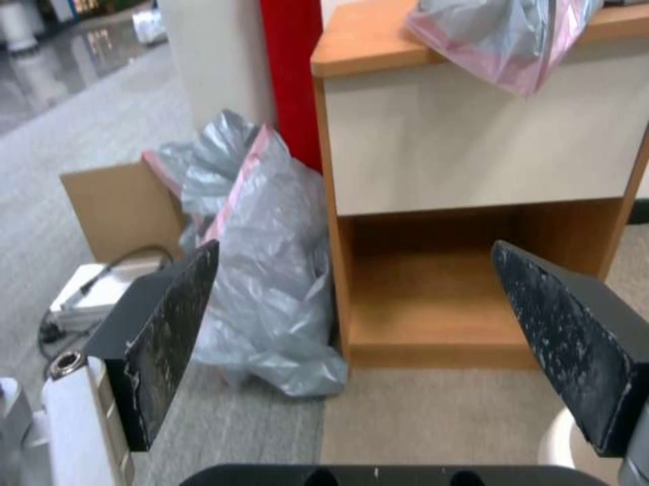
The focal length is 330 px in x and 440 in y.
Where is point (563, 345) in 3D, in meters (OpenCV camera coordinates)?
(0.063, 0.021, 0.086)

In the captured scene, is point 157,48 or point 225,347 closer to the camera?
point 225,347

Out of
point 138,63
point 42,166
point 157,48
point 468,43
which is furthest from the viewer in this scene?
point 157,48

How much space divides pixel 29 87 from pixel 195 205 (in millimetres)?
3305

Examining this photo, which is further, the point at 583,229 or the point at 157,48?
the point at 157,48

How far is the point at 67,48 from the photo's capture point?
4.15m

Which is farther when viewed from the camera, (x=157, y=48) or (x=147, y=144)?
(x=157, y=48)

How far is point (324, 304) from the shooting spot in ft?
1.90

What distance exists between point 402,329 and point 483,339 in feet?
0.44

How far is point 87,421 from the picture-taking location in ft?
0.20

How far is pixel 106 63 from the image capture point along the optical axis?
3154 millimetres

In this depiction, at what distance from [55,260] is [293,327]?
3.000 ft

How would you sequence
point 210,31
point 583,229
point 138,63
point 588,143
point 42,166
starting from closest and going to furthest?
point 588,143
point 583,229
point 210,31
point 42,166
point 138,63

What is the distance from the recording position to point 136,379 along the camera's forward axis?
0.08 m

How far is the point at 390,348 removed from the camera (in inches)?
22.83

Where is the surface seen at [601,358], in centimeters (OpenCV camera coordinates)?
(6.3, 2.0, 7.4)

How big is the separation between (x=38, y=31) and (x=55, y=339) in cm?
511.7

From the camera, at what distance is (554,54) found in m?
0.26

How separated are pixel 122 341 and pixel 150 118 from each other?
2.10 metres

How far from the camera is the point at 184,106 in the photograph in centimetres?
195.0

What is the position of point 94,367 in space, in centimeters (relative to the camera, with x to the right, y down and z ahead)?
(-5.0, 2.1, 7.1)

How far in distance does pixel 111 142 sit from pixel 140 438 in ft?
6.42

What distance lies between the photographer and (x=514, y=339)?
21.42 inches
